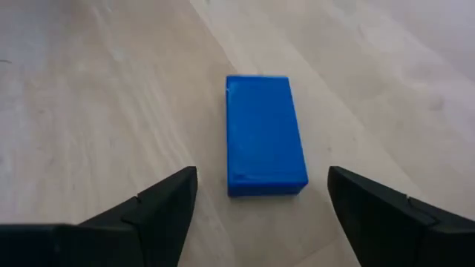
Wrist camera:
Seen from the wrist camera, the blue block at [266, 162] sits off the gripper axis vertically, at 7 millimeters up.
